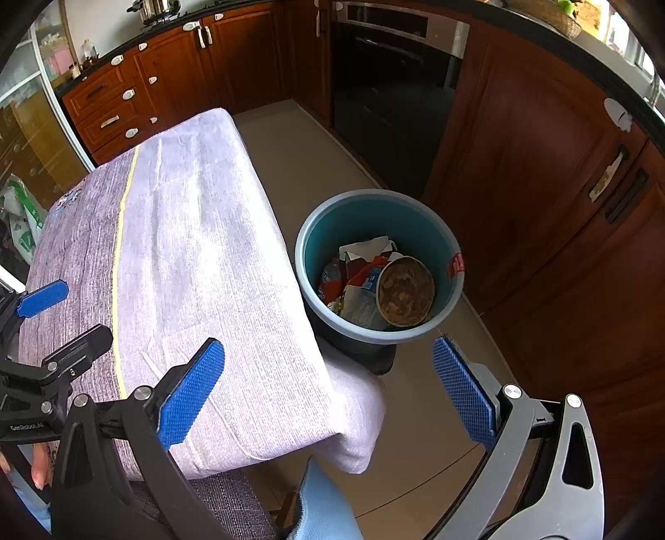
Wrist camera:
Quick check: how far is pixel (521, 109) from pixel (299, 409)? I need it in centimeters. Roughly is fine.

54 centimeters

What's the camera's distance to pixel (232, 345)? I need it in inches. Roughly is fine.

9 inches

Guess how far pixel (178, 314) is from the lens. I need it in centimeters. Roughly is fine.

23 centimeters

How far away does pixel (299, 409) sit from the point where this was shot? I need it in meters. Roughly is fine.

0.19 meters

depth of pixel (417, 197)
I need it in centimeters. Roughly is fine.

72 centimeters

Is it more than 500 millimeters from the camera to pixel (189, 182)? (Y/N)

N

